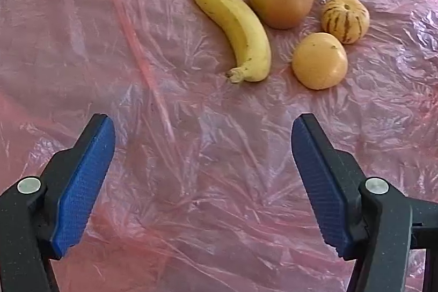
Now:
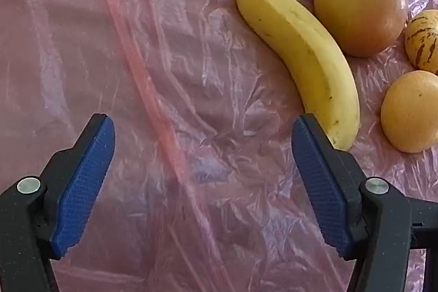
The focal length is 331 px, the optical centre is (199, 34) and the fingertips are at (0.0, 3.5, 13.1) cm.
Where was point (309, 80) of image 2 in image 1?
[236, 37]
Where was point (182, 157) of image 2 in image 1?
[154, 78]
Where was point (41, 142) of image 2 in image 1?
[69, 68]
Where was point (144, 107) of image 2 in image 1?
[131, 50]
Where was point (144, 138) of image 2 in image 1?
[131, 67]
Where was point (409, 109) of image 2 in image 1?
[307, 55]
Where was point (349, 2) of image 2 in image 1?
out of view
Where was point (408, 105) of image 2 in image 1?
[306, 53]
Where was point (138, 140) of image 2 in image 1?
[128, 69]
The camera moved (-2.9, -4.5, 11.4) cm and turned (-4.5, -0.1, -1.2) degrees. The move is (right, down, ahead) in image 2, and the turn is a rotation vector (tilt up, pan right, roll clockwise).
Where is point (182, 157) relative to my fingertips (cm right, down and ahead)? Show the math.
In image 1: (154, 78)
Lens distortion: small
Corrected for the turn = (154, 78) rotated by (4.5, 0.1, 1.2) degrees = (154, 51)
Parallax in y = 51 - 157 = -106 px
Pixels from centre = 51 - 34 = 17 px
Depth = (focal length * move down - pixels from centre * move ahead) / parallax = (331 * (-4.5) - 17 * 11.4) / (-106) = (-1489.5 - 193.8) / (-106) = -1683.3 / (-106) = 15.9 cm
Right of the camera ≈ -0.8 cm
Down from the camera ≈ 6.1 cm
From the fingertips = (right, down, depth) - fingertips = (-0.8, 6.1, 15.9) - (0.0, 3.5, 13.1) = (-0.8, 2.6, 2.8) cm
Between the fingers? no
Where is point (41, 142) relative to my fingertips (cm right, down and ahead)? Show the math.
In image 1: (69, 68)
Lens distortion: too large to triangulate
Depth by eye ≈ 13.8 cm
Right of the camera ≈ -7.5 cm
Down from the camera ≈ 5.1 cm
From the fingertips = (right, down, depth) - fingertips = (-7.5, 5.1, 13.8) - (0.0, 3.5, 13.1) = (-7.5, 1.6, 0.7) cm
Between the fingers? no
